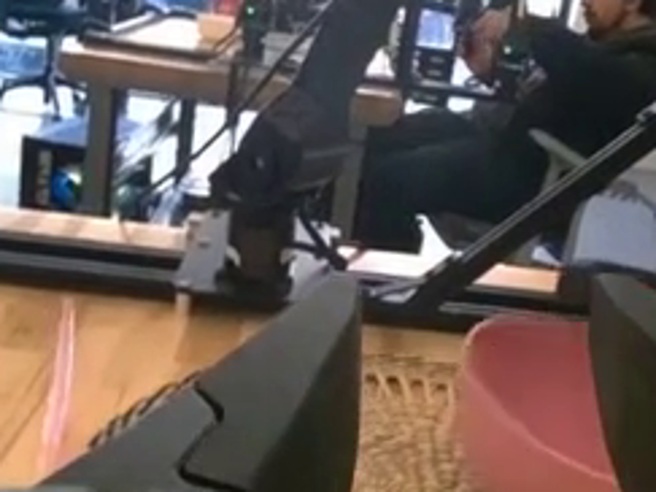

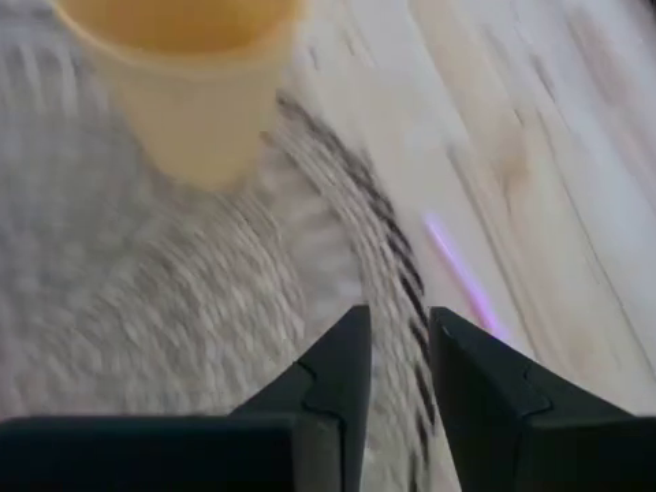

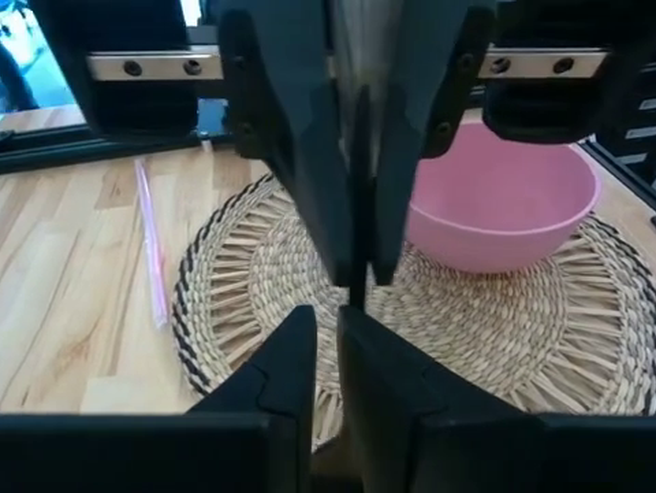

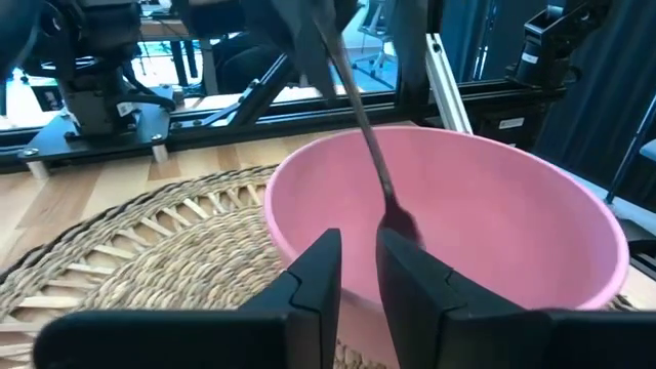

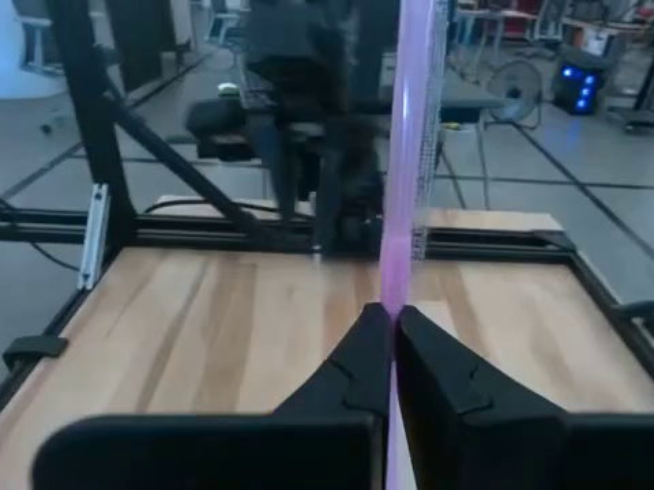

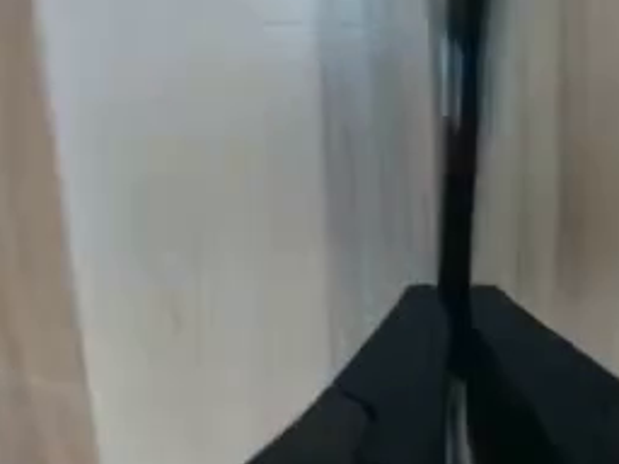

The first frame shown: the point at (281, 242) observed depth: 74.3 centimeters
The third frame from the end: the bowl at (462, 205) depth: 20.1 centimeters
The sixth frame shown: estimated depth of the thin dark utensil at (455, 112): 10.8 centimeters
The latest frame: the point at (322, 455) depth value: 6.3 centimeters
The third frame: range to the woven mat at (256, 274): 38.2 centimeters
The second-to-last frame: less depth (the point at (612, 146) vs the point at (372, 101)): The point at (372, 101)
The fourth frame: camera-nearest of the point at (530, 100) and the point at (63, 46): The point at (63, 46)
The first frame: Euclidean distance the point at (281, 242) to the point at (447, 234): 165.2 centimeters
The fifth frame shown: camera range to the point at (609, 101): 513.3 centimeters
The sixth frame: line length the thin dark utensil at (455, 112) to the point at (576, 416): 5.3 centimeters
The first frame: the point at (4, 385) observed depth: 59.5 centimeters
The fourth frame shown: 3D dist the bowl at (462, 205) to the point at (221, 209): 18.1 centimeters
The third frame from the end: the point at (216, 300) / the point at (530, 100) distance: 50.9 centimeters
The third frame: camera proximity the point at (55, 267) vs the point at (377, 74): The point at (377, 74)
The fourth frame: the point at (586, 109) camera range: 166.9 centimeters
